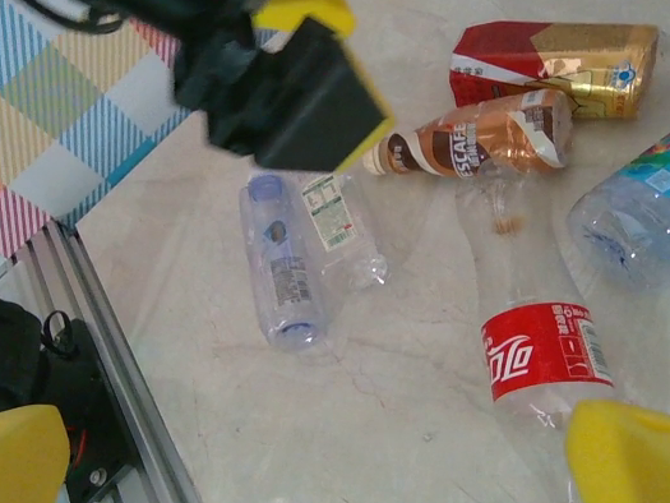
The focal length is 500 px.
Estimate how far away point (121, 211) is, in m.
0.63
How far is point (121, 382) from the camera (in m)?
0.47
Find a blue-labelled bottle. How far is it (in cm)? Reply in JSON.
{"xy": [285, 286], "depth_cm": 38.0}
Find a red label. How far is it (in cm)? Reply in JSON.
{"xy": [537, 344], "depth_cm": 26.9}
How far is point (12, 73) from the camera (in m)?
0.58
